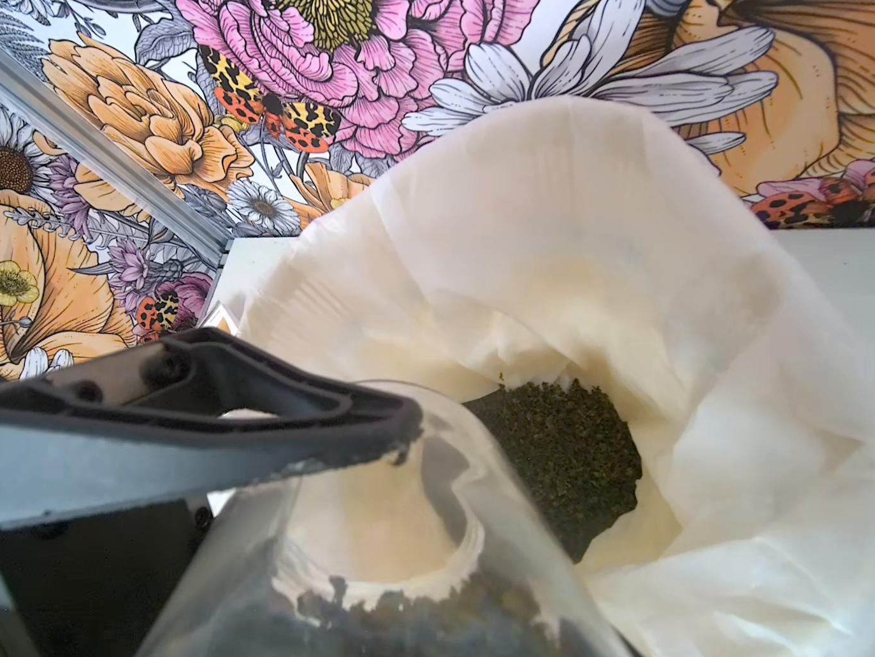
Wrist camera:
How far the fingers are from the bag @ (606, 266)?
=> It measures 25.0 cm.
